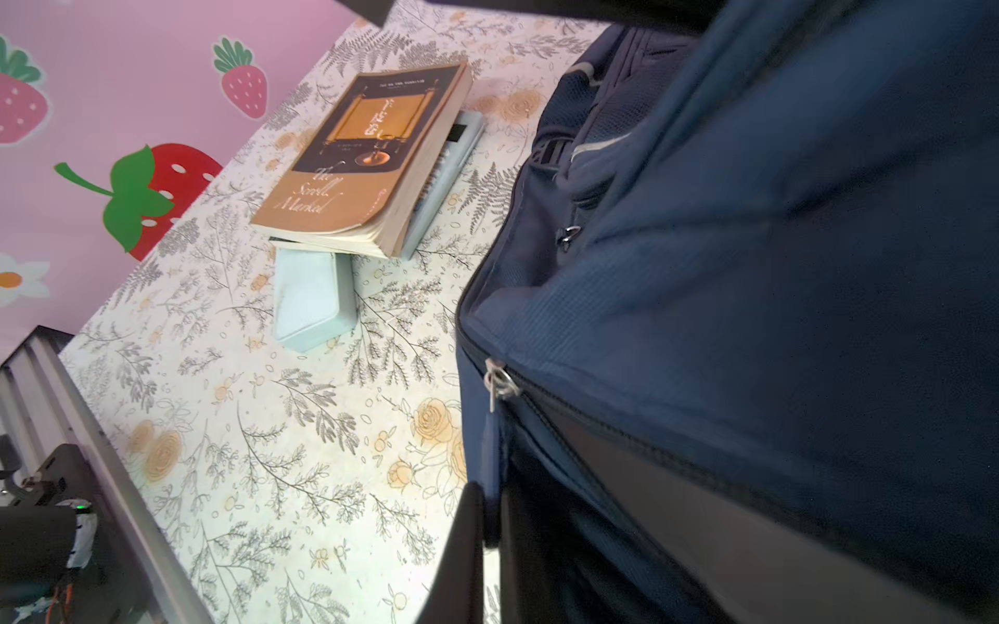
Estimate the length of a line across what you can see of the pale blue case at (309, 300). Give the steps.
True size ≈ 7.2 cm
Edges: (274, 300), (355, 301)
Size in pixels = √((355 − 274)² + (301 − 300)²) = 81 px
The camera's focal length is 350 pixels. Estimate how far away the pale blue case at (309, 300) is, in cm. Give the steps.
Distance from the camera = focal length × true size / size in pixels = 350 × 7.2 / 81 = 31.1 cm
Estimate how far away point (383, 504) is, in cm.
23.7
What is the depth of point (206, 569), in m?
0.26
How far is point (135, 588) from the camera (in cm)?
25.5
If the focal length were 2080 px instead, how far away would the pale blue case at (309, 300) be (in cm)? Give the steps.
Distance from the camera = focal length × true size / size in pixels = 2080 × 7.2 / 81 = 184.9 cm
